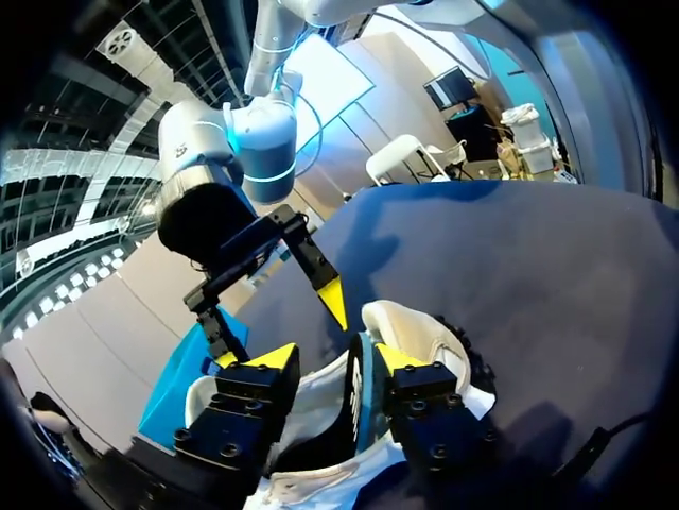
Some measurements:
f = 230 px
The spot at (x=473, y=91) sits 1.40 m from the camera.
The spot at (x=363, y=130) and the spot at (x=183, y=289) sit about 2.57 m from each other.
The difference in camera distance, the spot at (x=314, y=147) minus the spot at (x=447, y=352), is 1.72 m.
